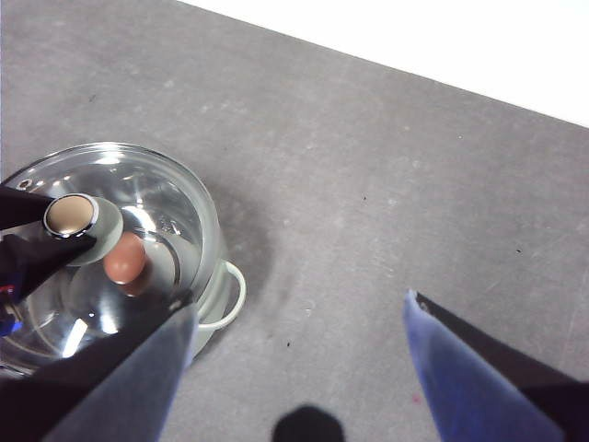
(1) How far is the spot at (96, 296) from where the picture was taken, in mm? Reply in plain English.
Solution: The camera sees the spot at (96, 296) at a depth of 436mm.
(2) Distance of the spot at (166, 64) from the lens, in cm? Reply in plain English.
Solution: The spot at (166, 64) lies at roughly 70.1cm from the camera.
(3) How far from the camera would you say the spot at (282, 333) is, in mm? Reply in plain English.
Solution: The distance between the lens and the spot at (282, 333) is 501mm.
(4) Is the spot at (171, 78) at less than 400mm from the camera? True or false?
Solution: false
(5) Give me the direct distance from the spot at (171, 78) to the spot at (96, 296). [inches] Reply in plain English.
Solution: The straight-line distance between the spot at (171, 78) and the spot at (96, 296) is 15.8in.
